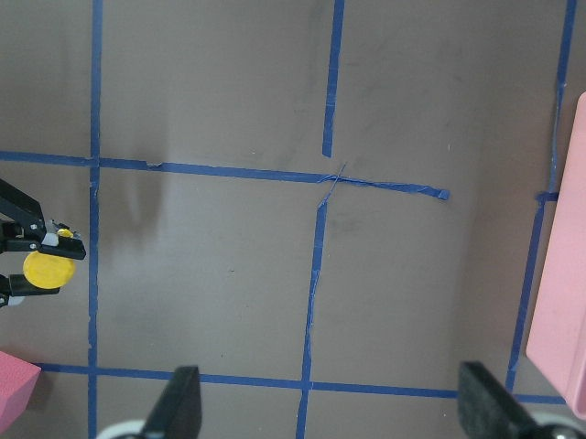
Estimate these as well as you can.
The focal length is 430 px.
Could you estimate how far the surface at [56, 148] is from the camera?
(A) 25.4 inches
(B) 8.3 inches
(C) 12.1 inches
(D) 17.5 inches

D

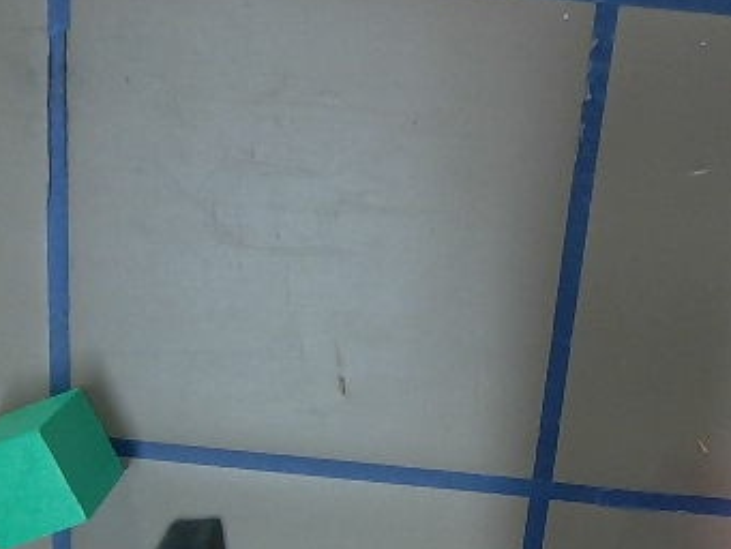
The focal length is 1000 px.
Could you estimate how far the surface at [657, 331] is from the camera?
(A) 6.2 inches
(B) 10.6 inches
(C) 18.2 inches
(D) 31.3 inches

C

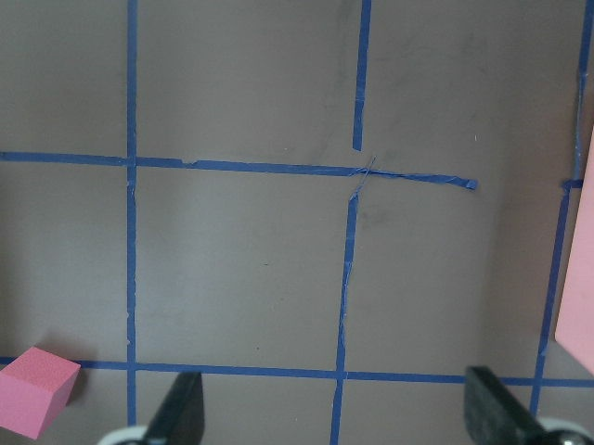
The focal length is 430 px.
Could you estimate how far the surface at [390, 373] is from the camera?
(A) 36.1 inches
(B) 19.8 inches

B

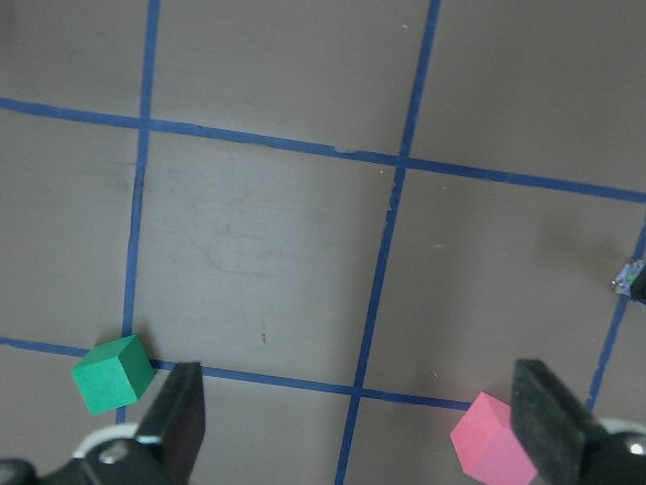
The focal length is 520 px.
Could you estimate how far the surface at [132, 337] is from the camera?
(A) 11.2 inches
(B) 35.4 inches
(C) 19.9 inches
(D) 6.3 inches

C

